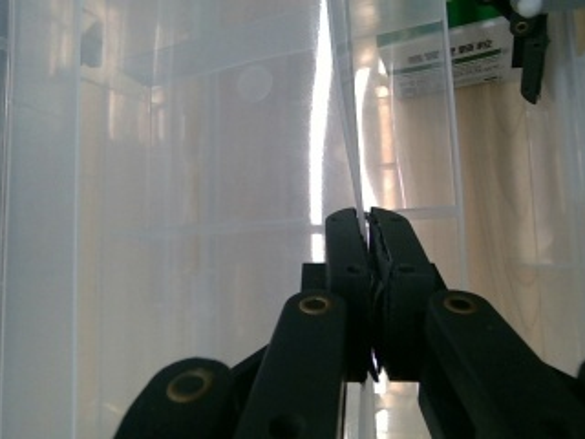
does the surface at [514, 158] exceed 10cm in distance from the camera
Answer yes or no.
Yes

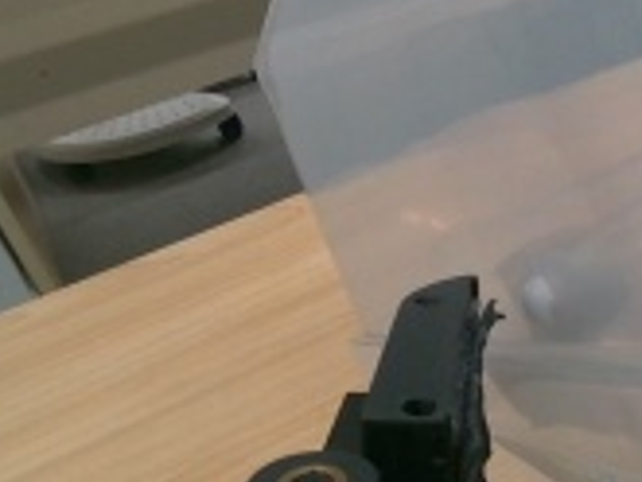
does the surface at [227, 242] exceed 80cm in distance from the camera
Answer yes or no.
No

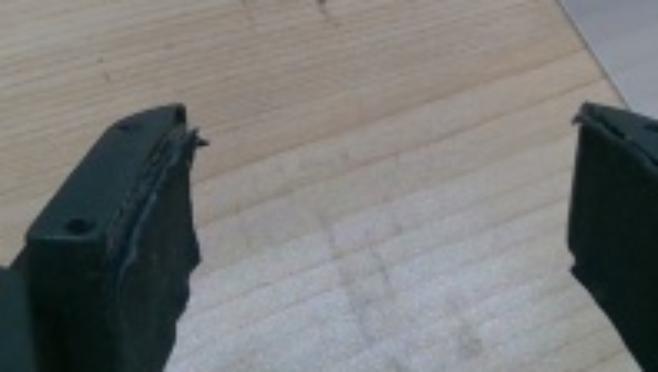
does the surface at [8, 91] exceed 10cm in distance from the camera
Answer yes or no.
Yes

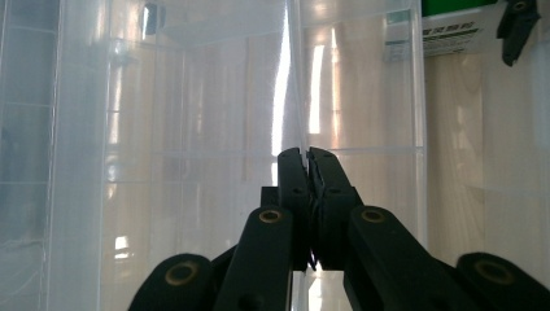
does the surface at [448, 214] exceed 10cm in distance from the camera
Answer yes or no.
Yes

